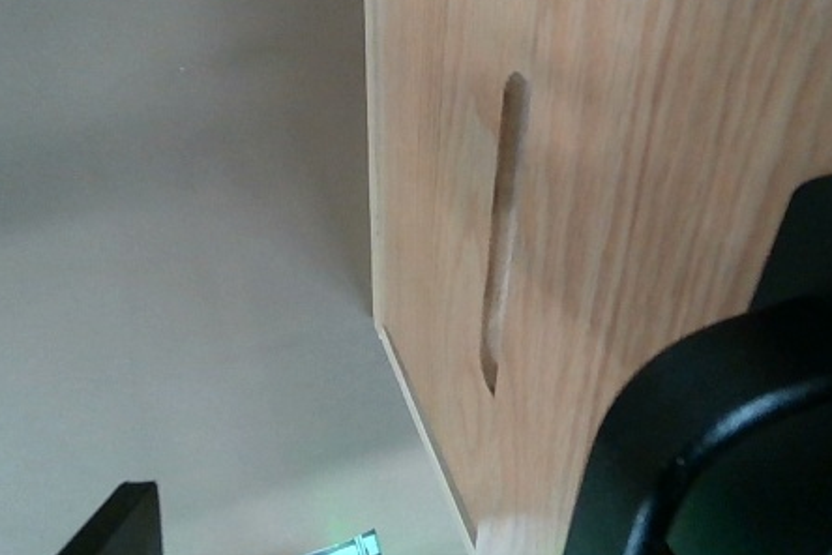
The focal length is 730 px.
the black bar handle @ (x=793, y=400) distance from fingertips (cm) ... 9.7
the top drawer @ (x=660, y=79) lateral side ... right
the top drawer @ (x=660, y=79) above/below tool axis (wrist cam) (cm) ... up by 8.3
